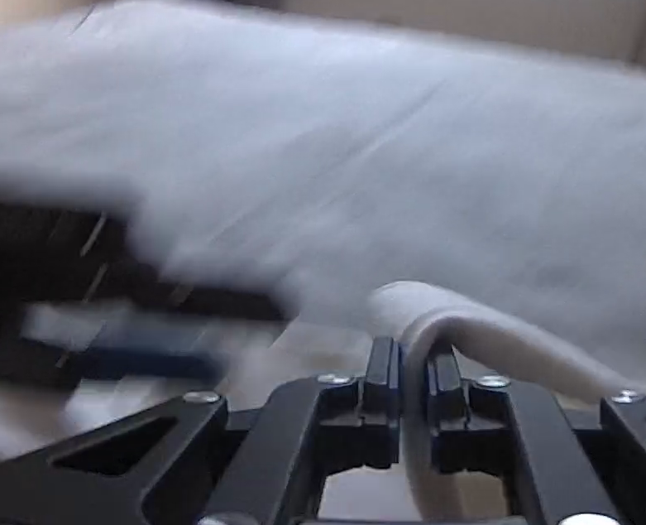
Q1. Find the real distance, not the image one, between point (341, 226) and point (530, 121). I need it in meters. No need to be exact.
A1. Approximately 0.40 meters.

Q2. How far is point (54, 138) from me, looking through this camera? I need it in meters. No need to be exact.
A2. Approximately 0.60 meters.

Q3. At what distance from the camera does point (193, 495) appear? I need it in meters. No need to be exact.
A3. Approximately 0.08 meters.

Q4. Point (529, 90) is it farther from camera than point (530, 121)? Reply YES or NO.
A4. YES.

